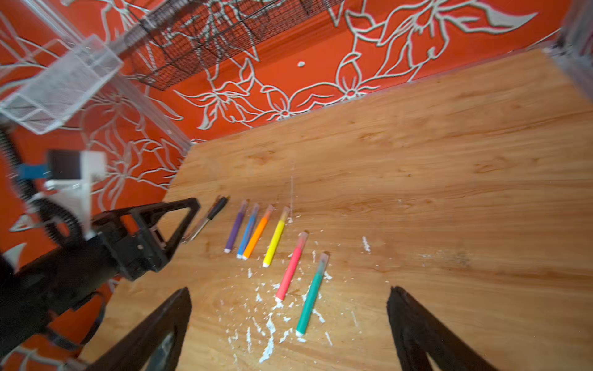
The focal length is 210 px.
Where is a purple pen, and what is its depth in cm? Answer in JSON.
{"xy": [244, 204], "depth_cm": 57.4}
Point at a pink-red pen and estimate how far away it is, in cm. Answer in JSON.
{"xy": [281, 294], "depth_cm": 39.5}
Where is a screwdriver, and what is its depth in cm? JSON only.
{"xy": [221, 201], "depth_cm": 61.3}
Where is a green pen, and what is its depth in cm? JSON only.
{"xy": [307, 307], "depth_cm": 36.6}
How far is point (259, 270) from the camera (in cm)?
45.3
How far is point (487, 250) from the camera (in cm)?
30.9
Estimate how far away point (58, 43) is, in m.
0.610
